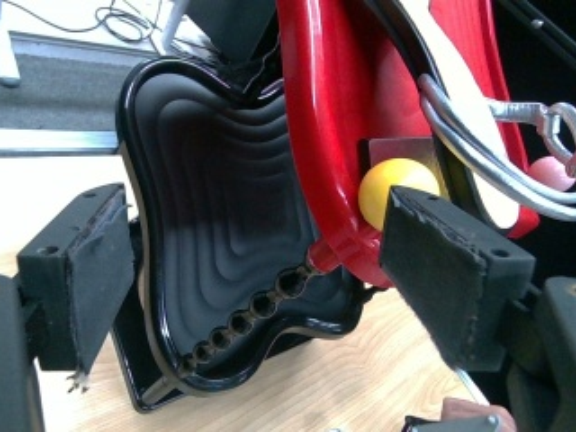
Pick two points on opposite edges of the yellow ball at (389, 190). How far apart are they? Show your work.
True span ~ 3.1 cm
Edge pixels: (361, 209), (426, 167)
Span in pixels = sqrt((426 - 361)**2 + (209 - 167)**2) = 77 px
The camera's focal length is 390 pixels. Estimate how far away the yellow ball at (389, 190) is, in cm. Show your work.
Distance = focal length * true span / span in pixels = 390 * 3.1 / 77 = 15.7 cm
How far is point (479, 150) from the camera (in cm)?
13.5
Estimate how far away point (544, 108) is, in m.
0.19
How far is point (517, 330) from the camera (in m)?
0.07
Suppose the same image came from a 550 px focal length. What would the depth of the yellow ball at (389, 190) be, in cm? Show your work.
Distance = focal length * true span / span in pixels = 550 * 3.1 / 77 = 22.1 cm
